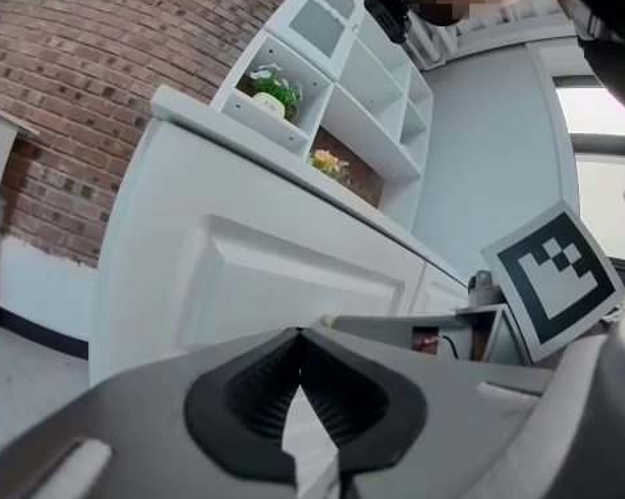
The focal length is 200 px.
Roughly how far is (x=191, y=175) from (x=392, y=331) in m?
0.165

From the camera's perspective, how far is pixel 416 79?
0.901m

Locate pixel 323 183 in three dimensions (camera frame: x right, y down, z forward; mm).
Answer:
(10, -56, 164)

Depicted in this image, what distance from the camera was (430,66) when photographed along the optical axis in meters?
1.206

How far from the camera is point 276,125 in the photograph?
498mm

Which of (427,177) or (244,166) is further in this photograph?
(427,177)

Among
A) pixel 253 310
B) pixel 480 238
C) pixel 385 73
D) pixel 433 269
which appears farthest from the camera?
pixel 480 238

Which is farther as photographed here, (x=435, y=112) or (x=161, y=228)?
(x=435, y=112)

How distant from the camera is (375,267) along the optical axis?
23.3 centimetres

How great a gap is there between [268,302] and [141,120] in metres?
0.796

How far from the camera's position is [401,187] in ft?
3.470

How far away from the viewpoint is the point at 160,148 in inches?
3.68

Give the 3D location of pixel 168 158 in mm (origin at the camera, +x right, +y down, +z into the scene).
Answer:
(-89, -55, 98)

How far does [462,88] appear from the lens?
1.113m

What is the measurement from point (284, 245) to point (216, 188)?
6.7cm

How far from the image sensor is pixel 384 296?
26.7 cm

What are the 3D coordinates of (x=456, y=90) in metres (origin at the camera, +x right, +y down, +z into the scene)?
(1.218, -1.278, 1.148)

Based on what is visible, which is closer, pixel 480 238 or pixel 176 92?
pixel 176 92

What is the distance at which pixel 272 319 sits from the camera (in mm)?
162

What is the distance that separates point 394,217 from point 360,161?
39.2 centimetres

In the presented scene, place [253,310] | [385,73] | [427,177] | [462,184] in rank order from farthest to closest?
[427,177] > [462,184] > [385,73] > [253,310]

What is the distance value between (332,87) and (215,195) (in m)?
0.669

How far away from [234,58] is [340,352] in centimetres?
103.4
